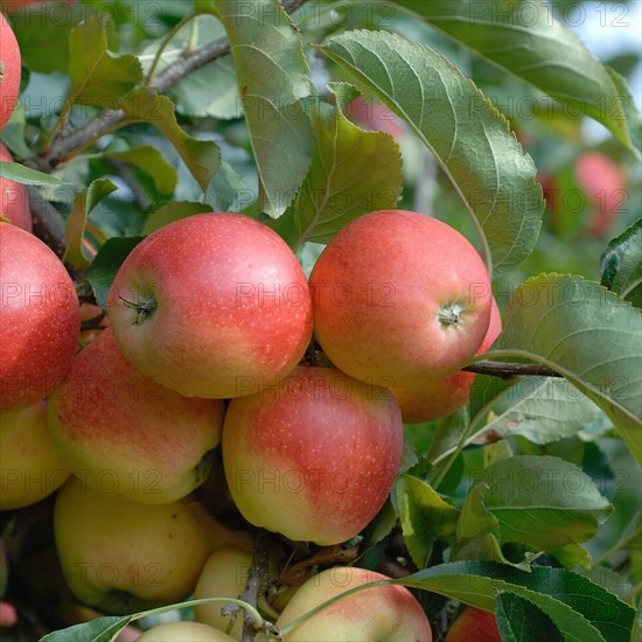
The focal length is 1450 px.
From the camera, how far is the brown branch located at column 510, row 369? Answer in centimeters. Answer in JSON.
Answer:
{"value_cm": 51.8}
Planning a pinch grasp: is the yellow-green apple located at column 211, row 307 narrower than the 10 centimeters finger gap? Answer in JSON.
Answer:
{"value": true}
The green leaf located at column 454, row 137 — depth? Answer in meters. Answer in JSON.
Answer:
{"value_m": 0.523}
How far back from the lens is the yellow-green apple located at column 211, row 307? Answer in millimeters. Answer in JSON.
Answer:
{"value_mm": 478}
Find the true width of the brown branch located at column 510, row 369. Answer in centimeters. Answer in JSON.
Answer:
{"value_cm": 0.5}
